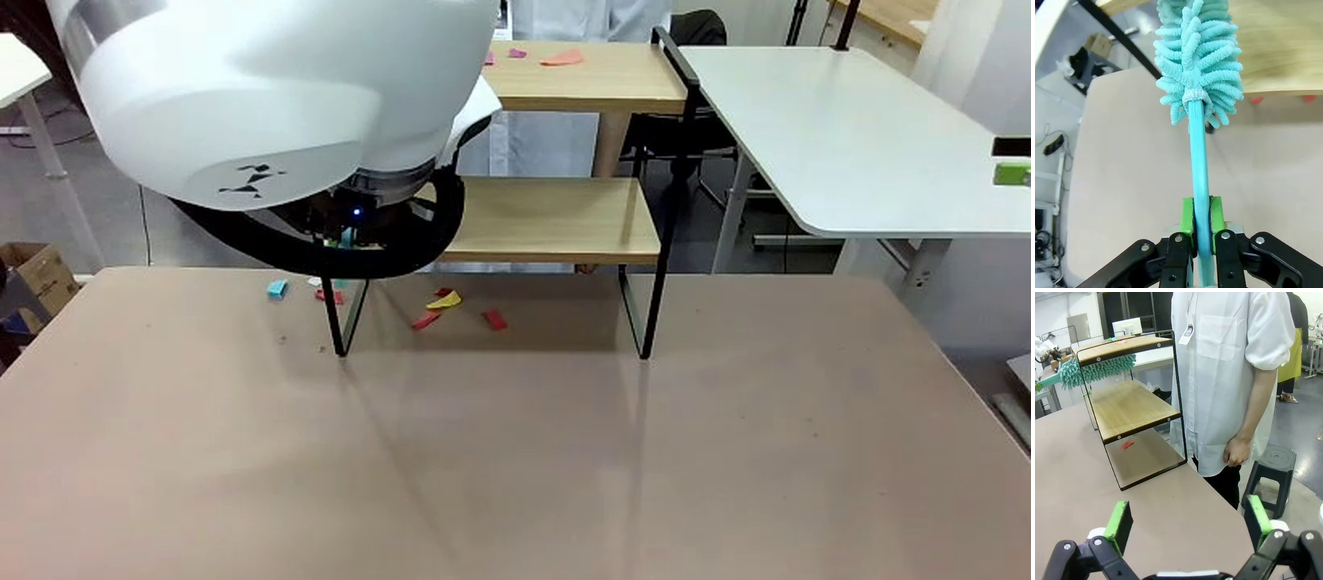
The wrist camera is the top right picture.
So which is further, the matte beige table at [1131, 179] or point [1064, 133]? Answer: point [1064, 133]
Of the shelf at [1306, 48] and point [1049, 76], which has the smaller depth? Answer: the shelf at [1306, 48]
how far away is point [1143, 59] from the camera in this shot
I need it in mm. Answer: 210 mm
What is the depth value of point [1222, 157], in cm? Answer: 41.8 cm
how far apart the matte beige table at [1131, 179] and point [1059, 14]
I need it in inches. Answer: 49.2 in
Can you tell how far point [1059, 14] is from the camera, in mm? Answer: 1059 mm
